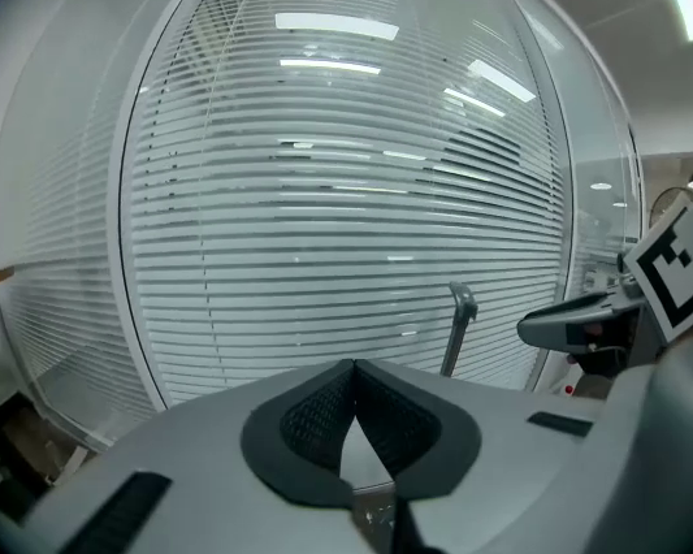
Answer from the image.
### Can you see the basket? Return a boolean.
false

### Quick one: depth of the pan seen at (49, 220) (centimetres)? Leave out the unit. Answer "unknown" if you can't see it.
unknown

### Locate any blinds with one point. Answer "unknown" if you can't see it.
(333, 217)

